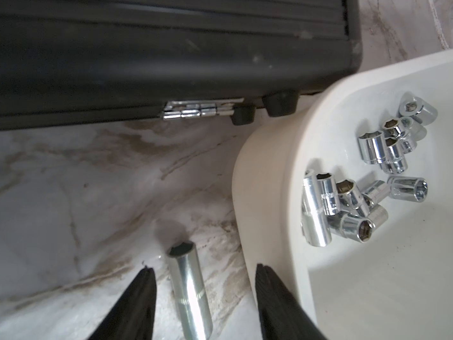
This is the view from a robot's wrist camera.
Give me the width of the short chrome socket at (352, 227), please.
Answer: 1.5 centimeters
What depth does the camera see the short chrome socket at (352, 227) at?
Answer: 14.7 centimeters
